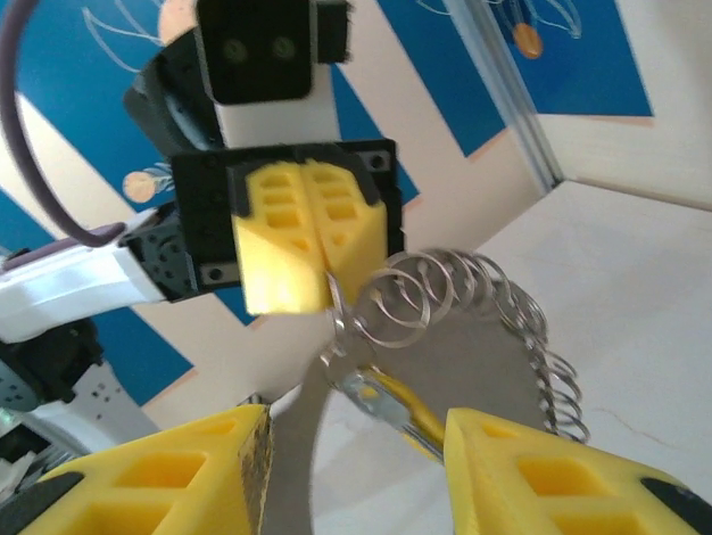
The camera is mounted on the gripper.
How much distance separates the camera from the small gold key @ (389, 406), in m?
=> Maybe 0.139 m.
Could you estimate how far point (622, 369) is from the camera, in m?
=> It's roughly 0.483 m from the lens.
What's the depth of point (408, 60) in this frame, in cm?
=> The depth is 75.5 cm.
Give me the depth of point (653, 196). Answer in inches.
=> 26.5 in, roughly.
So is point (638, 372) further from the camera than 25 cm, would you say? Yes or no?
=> yes
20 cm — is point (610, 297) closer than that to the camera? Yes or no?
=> no
